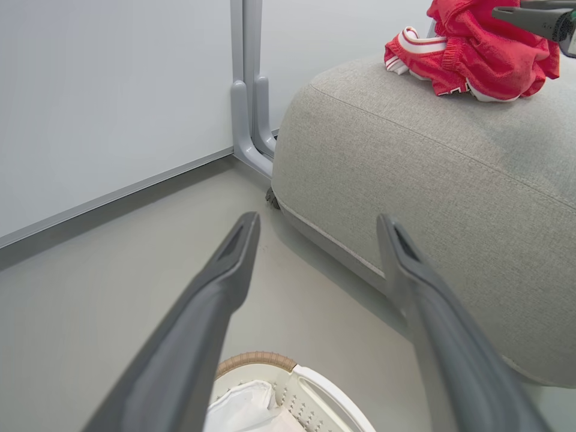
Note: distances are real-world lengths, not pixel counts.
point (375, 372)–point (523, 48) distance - 48.9 centimeters
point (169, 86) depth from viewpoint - 54.6 centimeters
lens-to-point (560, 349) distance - 30.6 centimeters
